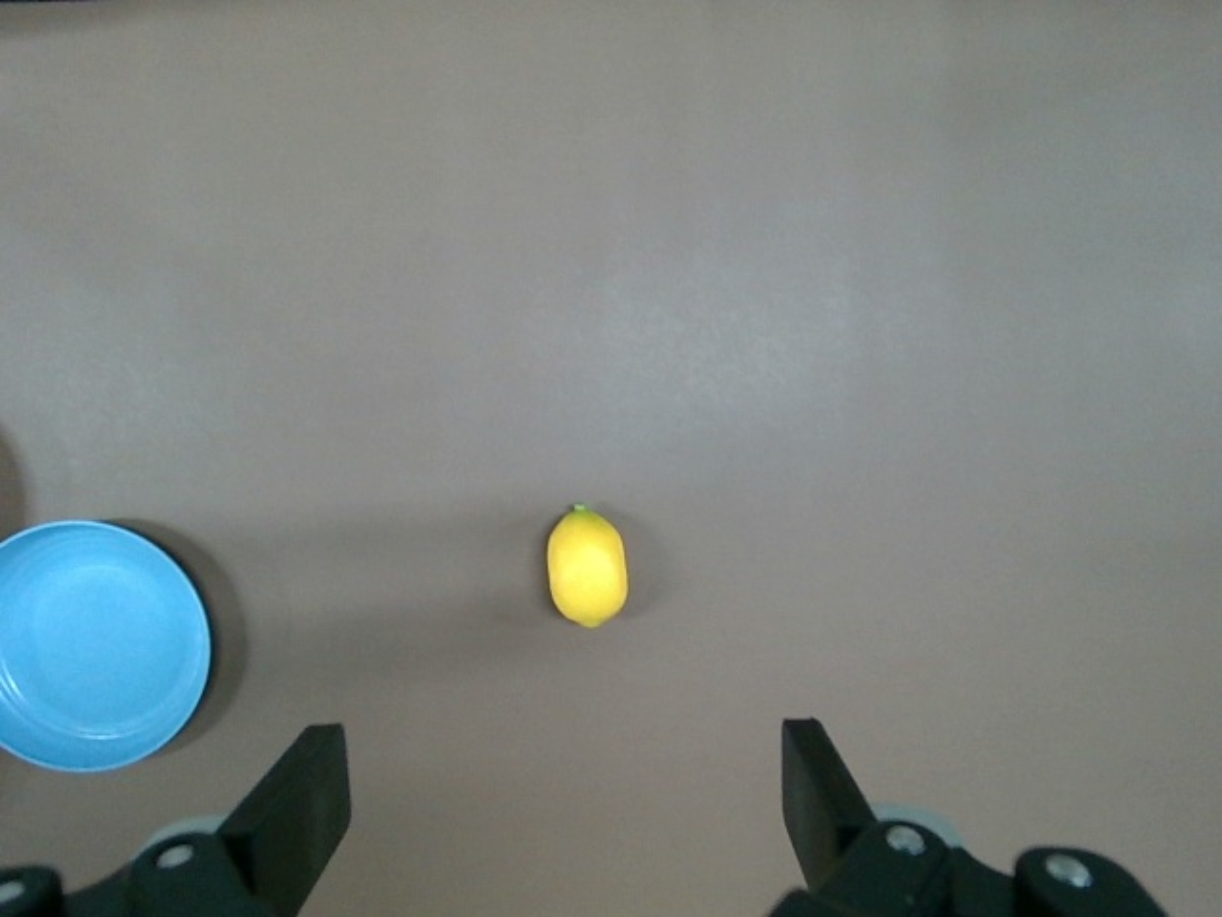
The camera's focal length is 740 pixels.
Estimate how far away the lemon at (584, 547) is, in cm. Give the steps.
True size ≈ 9.2 cm
Edge pixels: (579, 504), (594, 626)
Size in the image = √((594 - 579)² + (626 - 504)²) = 123 px
Depth = focal length · true size / size in the image = 740 · 9.2 / 123 = 55.3 cm
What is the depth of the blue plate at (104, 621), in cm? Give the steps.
True size ≈ 19.2 cm
Edge pixels: (105, 524), (105, 768)
Size in the image = 768 - 524 = 244 px
Depth = focal length · true size / size in the image = 740 · 19.2 / 244 = 58.2 cm
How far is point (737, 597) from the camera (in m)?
0.603
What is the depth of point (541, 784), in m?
0.607
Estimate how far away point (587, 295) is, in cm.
58.7
